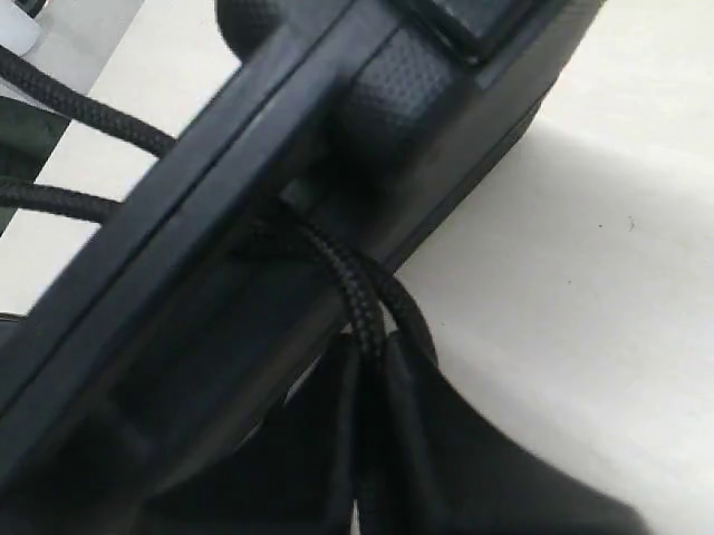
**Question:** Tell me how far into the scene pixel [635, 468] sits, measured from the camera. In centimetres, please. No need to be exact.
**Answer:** 22 cm

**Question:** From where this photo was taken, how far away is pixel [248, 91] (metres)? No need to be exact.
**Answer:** 0.09 m

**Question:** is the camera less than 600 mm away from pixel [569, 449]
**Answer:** yes

